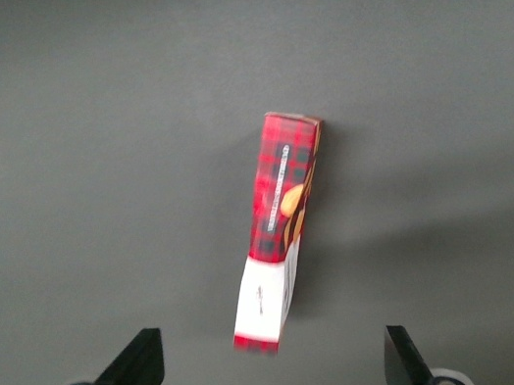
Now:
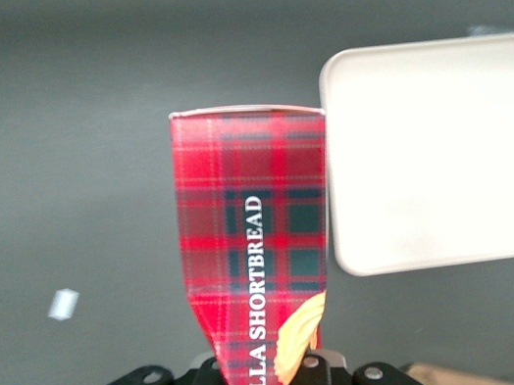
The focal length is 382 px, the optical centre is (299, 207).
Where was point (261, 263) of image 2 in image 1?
moved
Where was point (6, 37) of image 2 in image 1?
out of view
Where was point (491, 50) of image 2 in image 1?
out of view
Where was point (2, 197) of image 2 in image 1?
[209, 95]
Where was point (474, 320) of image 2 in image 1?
out of view
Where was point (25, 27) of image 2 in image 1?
out of view
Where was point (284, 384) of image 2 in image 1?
moved
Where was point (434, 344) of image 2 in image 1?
out of view
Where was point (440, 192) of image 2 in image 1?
out of view
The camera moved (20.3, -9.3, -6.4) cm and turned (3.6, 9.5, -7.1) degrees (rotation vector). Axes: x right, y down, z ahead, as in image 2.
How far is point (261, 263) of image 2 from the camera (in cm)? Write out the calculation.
Same point in image 1: it moved, so can't triangulate
Depth: about 10.6 cm
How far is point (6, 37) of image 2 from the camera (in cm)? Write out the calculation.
Same point in image 1: out of view, so can't triangulate
Depth: about 41.3 cm
